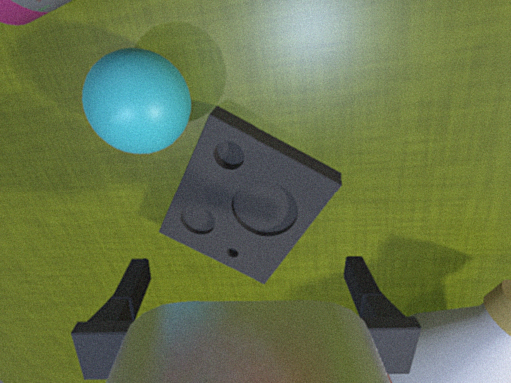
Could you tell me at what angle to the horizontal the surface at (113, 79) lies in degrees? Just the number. 39
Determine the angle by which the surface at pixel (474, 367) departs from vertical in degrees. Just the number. 53
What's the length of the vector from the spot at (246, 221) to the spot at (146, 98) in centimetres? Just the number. 9.4
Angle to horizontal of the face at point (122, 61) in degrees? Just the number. 63
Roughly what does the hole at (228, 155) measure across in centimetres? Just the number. 1.6
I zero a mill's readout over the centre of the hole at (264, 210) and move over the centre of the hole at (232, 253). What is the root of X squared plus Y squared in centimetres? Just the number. 4.0
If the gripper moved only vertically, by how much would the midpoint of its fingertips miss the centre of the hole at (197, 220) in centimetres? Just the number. 3.9
